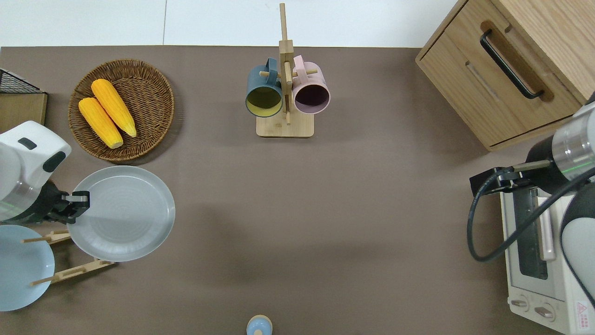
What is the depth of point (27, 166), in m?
0.39
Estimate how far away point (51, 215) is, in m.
0.48
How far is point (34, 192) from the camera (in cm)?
40.0
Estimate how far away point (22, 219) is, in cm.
42.6
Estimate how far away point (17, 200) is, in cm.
38.0
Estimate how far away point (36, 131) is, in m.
0.41
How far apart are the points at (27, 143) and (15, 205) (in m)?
0.08
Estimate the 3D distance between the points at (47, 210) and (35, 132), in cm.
11.0
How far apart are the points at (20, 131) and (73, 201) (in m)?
0.13
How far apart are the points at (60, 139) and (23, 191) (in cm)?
7.7
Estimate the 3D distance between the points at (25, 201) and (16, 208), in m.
0.01
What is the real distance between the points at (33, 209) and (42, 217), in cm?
3.1
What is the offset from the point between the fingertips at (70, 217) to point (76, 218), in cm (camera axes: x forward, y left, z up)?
-1.1, -1.6, 0.0
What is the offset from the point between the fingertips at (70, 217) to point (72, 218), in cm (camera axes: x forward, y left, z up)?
-1.7, -1.5, 0.2
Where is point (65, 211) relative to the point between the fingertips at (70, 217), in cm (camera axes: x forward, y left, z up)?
-4.4, -2.2, 1.8
